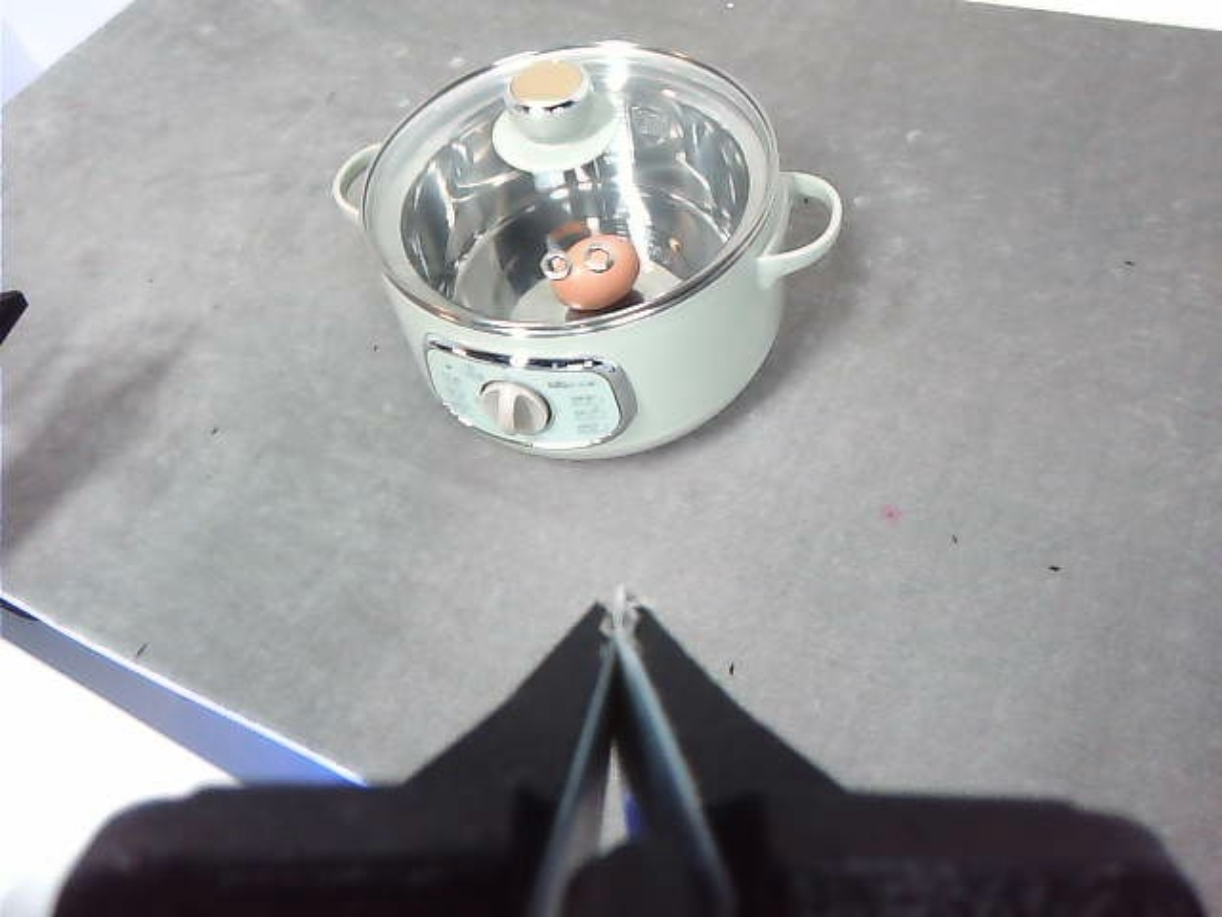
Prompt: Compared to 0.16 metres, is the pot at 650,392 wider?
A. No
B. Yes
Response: B.

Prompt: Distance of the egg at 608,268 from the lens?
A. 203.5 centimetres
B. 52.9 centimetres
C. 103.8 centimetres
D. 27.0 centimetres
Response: B.

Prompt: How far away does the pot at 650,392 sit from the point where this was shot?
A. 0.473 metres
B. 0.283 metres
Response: A.

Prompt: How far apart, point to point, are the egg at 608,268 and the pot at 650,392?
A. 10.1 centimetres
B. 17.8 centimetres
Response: A.

